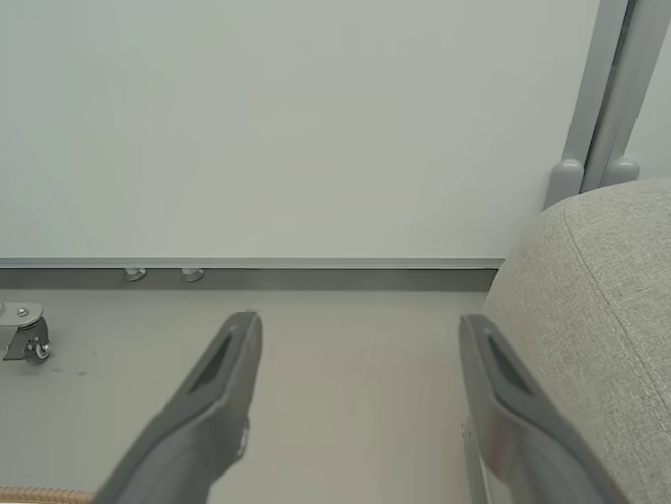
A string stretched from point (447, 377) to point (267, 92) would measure 432 millimeters.
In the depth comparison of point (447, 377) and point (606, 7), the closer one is point (606, 7).
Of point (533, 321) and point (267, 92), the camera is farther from point (267, 92).
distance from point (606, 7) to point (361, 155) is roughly 316 millimeters
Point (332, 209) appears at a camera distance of 708 millimeters.
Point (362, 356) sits 697 millimeters from the camera.
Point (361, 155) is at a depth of 660 millimeters.
